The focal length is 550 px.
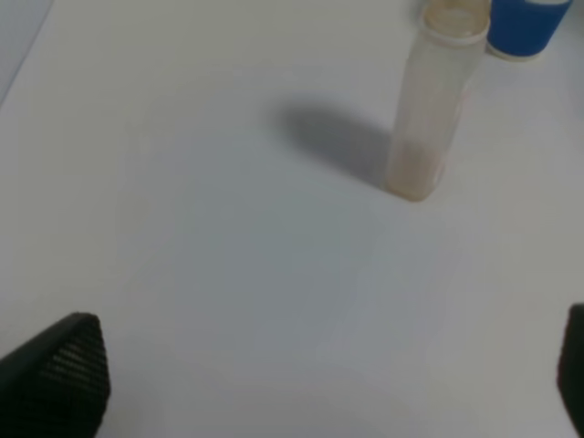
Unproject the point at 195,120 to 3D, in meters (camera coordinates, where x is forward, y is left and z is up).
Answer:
(0.458, 0.078, 0.078)

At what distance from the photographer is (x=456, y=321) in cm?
34.2

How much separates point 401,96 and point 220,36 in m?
0.240

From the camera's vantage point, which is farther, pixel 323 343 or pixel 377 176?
pixel 377 176

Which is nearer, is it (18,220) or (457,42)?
(457,42)

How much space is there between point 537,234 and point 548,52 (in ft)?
0.714

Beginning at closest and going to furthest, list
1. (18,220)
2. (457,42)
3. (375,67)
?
(457,42) → (18,220) → (375,67)

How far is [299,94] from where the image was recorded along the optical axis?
48.0 cm

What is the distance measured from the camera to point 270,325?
1.113ft

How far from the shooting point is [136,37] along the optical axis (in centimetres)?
53.1

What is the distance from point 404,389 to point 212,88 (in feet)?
0.987

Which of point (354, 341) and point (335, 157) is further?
point (335, 157)

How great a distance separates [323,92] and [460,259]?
0.194m

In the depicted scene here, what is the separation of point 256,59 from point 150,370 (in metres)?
0.304

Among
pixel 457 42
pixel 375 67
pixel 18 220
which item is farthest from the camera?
pixel 375 67

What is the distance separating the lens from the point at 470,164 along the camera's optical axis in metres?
0.428

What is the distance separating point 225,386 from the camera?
31.4cm

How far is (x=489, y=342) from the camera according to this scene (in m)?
0.333

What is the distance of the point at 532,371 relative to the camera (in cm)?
32.1

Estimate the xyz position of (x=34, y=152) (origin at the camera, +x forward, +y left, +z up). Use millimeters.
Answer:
(434, 199, 49)

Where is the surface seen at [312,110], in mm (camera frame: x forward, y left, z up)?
(466, -18, 88)

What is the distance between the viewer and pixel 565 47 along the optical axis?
1.714ft

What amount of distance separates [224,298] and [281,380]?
6.5cm
